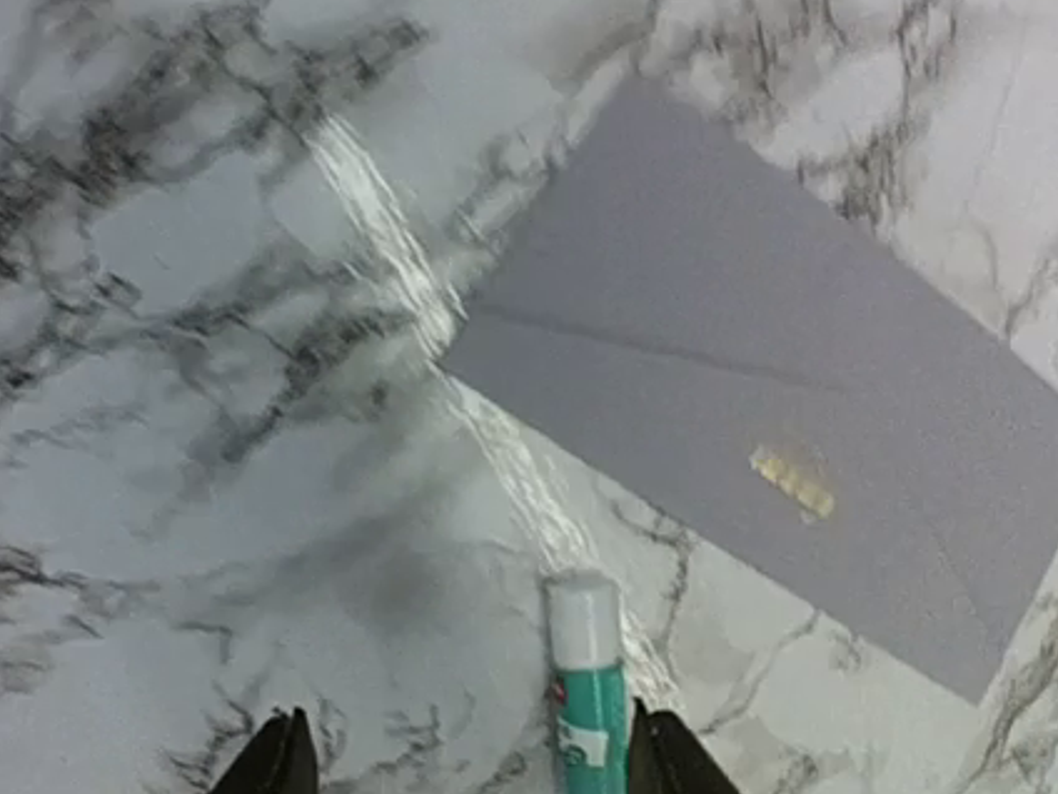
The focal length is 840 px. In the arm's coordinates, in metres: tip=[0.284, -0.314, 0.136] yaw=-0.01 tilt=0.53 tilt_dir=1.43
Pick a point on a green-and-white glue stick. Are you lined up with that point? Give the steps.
Green-and-white glue stick: pixel (585, 600)
Where the gripper would land: (436, 552)
Error right in the image ~ 0.041 m
Error up in the image ~ -0.015 m
Image right, in the arm's axes = (cos(yaw), sin(yaw)) = (cos(-0.01), sin(-0.01)) = (1.000, -0.010)
Image up, in the arm's axes = (-sin(yaw), cos(yaw)) = (0.010, 1.000)
Move = error right * image right + error up * image up = 0.041 * (1.000, -0.010) + (-0.015) * (0.010, 1.000) = (0.041, -0.015) m
Target = tip + move = (0.284, -0.314) + (0.041, -0.015) = (0.325, -0.329) m
Length of the move = sqrt(0.041**2 + (-0.015)**2) = 0.044 m
Lined up (within 0.02 m)? 0.044 >= 0.02, so no
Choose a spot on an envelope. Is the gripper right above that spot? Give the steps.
Envelope: pixel (679, 318)
Where the gripper would land: (436, 552)
Error right in the image ~ 0.072 m
Error up in the image ~ 0.066 m
Image right, in the arm's axes = (cos(yaw), sin(yaw)) = (cos(-0.01), sin(-0.01)) = (1.000, -0.010)
Image up, in the arm's axes = (-sin(yaw), cos(yaw)) = (0.010, 1.000)
Move = error right * image right + error up * image up = 0.072 * (1.000, -0.010) + 0.066 * (0.010, 1.000) = (0.073, 0.065) m
Target = tip + move = (0.284, -0.314) + (0.073, 0.065) = (0.357, -0.249) m
Length of the move = sqrt(0.073**2 + 0.065**2) = 0.098 m
Lined up (within 0.02 m)? 0.098 >= 0.02, so no
